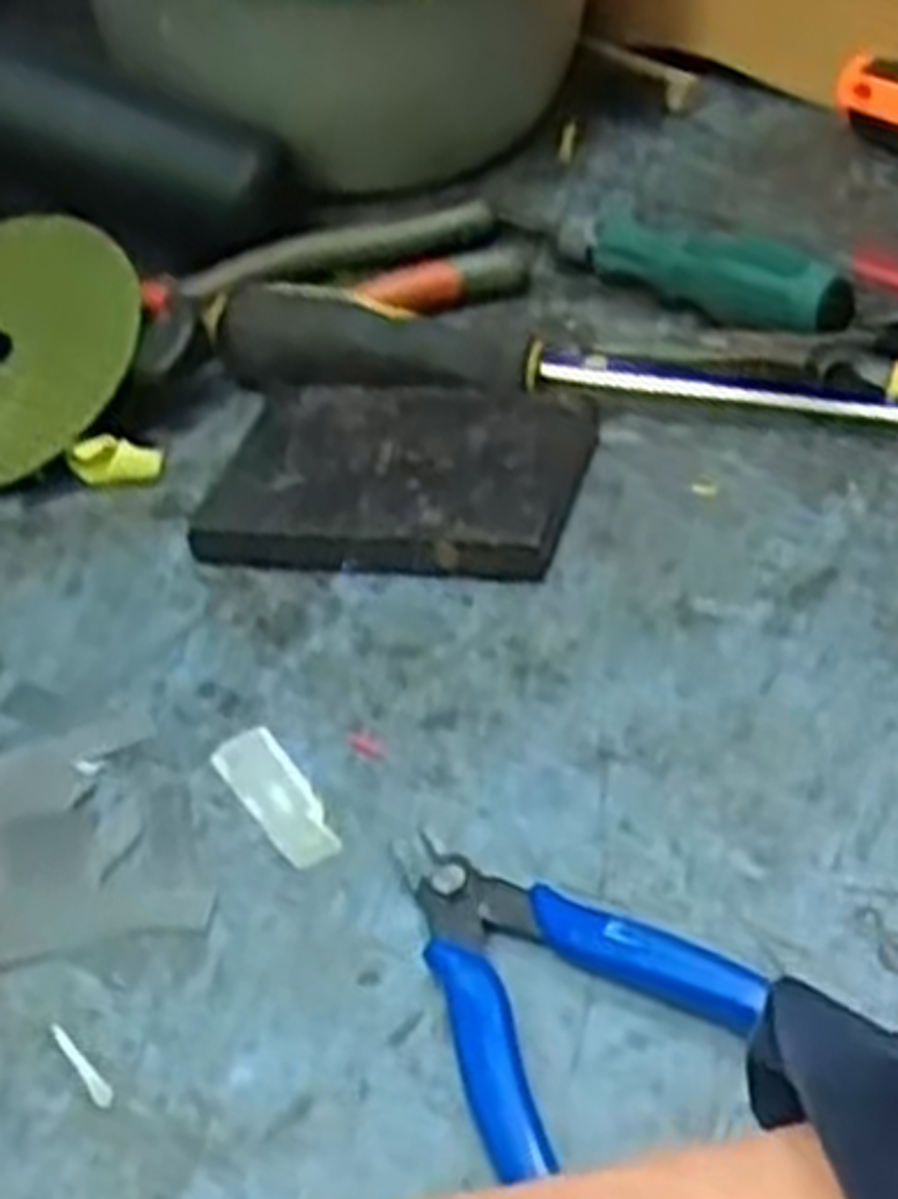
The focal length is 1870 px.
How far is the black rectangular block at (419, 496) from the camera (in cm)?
56.0
